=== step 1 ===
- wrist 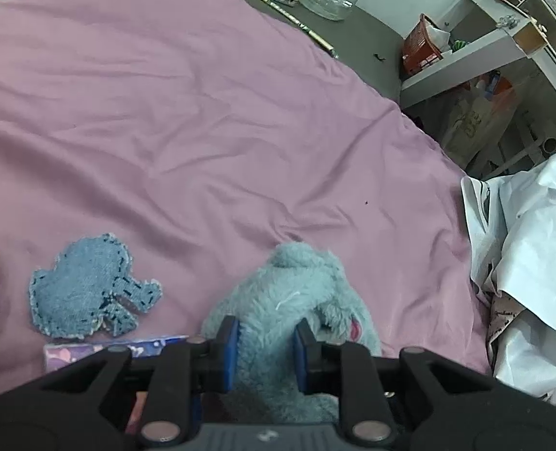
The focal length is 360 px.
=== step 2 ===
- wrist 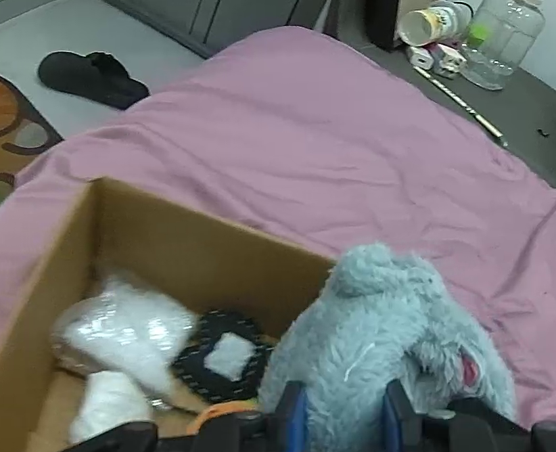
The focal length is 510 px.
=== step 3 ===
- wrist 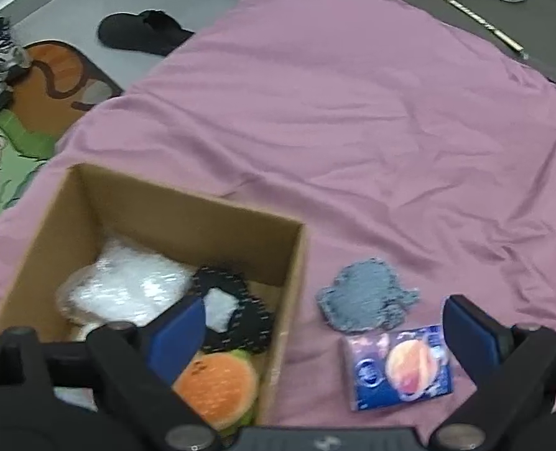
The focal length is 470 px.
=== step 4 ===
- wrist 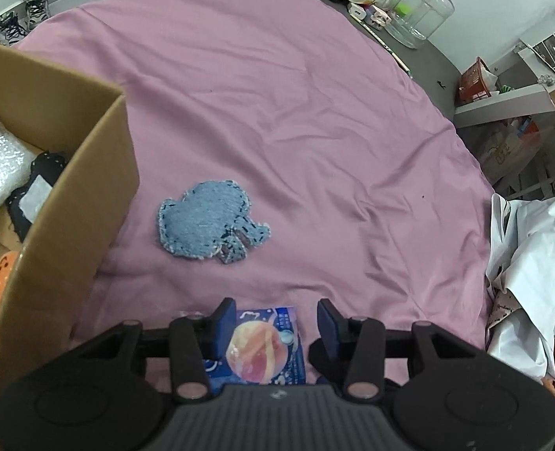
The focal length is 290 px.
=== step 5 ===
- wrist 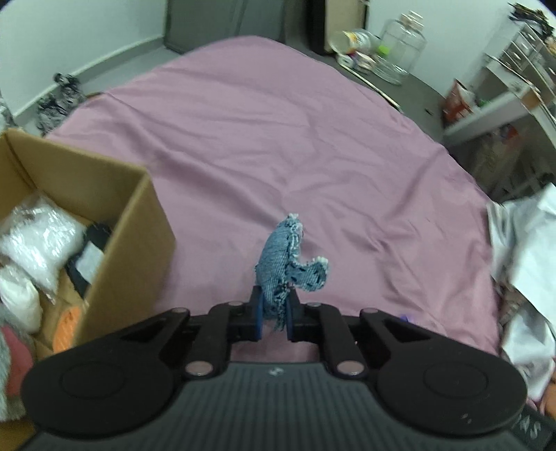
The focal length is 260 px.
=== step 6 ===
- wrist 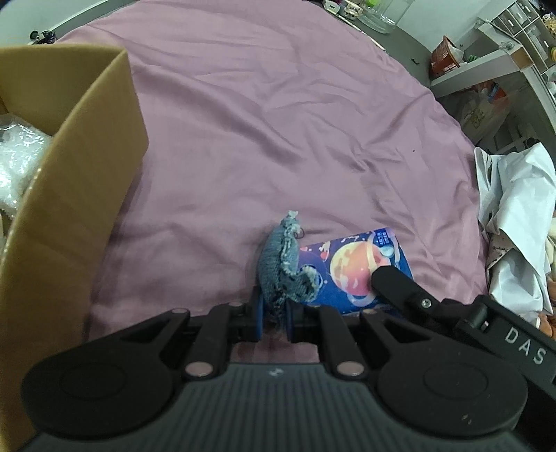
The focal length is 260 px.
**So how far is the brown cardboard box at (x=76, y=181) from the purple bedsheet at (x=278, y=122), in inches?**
around 6.9 inches

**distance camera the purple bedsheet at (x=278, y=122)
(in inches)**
around 8.4 inches

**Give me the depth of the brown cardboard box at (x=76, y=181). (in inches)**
around 3.0 inches

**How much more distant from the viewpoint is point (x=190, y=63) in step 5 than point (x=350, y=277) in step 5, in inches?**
around 3.2 inches

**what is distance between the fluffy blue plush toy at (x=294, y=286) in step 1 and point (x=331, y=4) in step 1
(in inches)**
around 25.8 inches

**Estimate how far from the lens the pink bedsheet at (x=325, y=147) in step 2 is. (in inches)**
around 19.0 inches

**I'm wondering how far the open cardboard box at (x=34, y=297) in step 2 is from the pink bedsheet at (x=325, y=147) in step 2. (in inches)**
around 12.9 inches

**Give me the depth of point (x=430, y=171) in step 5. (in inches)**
around 12.7 inches

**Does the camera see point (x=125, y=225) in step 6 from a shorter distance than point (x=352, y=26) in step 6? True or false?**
true

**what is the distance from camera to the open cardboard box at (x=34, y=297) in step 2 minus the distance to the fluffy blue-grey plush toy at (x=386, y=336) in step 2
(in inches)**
around 2.9 inches

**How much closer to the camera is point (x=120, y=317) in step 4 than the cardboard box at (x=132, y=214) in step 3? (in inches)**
5.8 inches

